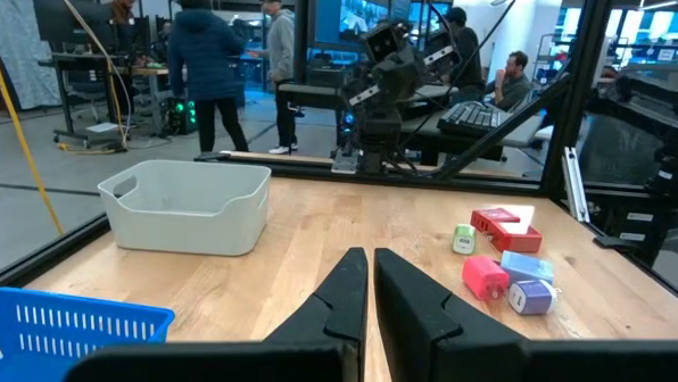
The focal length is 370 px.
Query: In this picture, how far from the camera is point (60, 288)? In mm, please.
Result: 392 millimeters.
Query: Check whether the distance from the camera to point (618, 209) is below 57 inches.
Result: Yes.
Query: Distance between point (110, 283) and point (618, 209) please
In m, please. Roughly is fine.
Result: 0.89 meters.
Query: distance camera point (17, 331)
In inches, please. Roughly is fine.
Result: 12 inches.
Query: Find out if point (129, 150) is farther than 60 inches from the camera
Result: Yes.
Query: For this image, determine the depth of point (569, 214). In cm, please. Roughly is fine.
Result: 70 centimeters.
